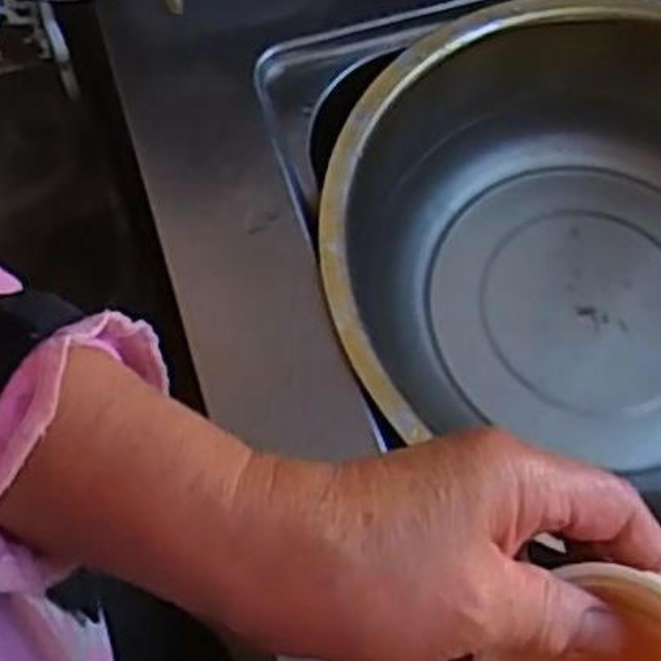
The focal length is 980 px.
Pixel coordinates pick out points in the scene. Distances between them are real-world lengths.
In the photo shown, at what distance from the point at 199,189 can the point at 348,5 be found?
0.196m

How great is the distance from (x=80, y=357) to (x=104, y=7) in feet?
1.399

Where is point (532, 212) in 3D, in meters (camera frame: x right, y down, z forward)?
(0.152, -0.090, 0.731)

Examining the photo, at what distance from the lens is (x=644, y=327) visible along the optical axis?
70.8cm

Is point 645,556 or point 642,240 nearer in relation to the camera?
point 645,556

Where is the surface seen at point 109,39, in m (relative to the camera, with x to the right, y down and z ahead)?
(-0.156, -0.205, 0.664)

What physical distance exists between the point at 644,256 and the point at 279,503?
0.522 m

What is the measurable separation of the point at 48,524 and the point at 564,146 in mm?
537

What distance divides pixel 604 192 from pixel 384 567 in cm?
53.3

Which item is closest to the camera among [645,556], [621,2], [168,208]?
[645,556]

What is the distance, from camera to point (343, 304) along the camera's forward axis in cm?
57.9

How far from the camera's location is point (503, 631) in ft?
0.900

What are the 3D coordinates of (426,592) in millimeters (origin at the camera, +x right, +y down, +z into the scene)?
(25, 66, 266)

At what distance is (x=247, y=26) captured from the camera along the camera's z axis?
69.2cm

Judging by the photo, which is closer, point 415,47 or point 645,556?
point 645,556

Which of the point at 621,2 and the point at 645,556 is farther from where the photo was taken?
the point at 621,2

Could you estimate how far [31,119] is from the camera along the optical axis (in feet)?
2.531

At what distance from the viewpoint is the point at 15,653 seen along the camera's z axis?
30.5 centimetres

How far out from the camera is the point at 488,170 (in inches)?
28.67

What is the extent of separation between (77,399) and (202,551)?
5.8cm

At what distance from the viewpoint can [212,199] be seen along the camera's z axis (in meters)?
0.612

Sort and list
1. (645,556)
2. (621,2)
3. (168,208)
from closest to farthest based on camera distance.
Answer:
(645,556)
(168,208)
(621,2)

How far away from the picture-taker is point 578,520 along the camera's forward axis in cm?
29.6
